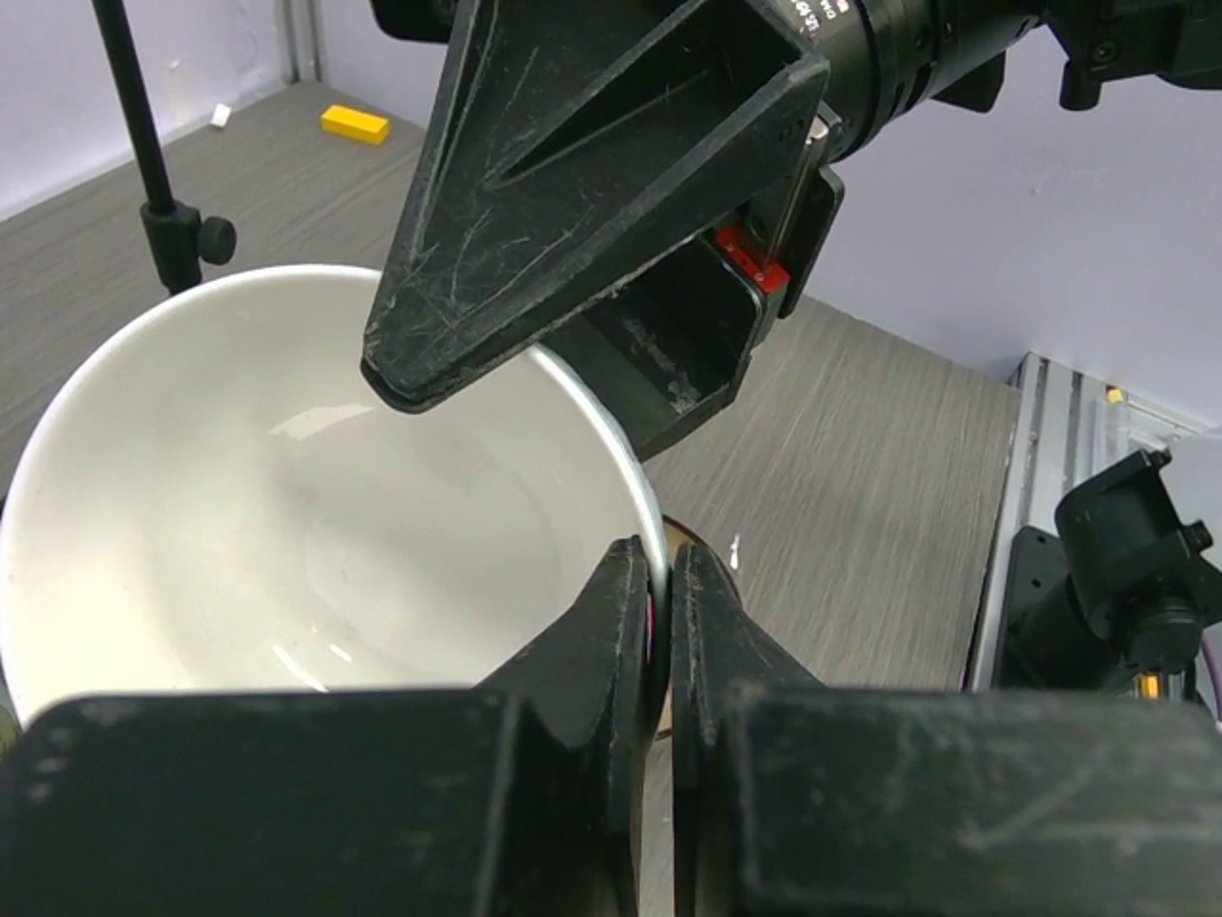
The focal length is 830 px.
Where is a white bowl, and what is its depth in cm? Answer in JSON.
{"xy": [273, 535], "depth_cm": 17.1}
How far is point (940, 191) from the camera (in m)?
0.64
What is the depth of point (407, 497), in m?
0.17
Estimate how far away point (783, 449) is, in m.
0.57
